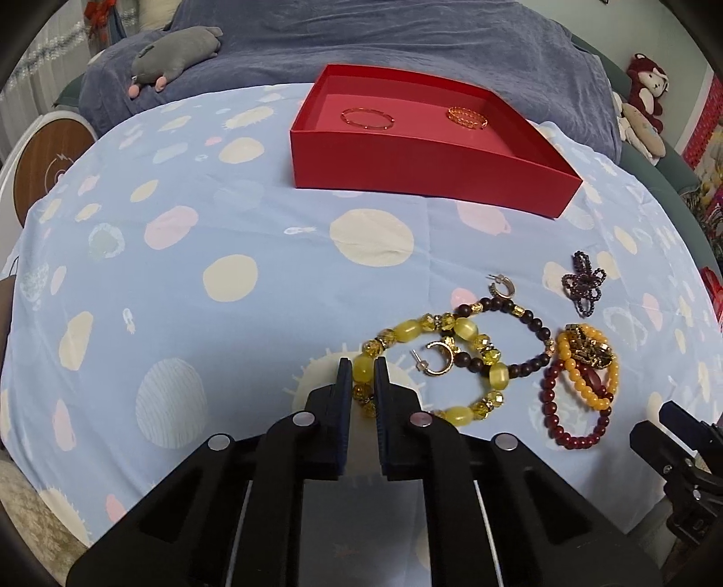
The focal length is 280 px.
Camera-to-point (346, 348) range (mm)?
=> 135 millimeters
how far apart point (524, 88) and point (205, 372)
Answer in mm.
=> 1245 millimeters
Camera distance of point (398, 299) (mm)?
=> 153 millimeters
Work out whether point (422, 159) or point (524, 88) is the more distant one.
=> point (524, 88)
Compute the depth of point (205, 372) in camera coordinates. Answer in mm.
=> 121 millimeters
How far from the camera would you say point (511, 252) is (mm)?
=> 181 millimeters
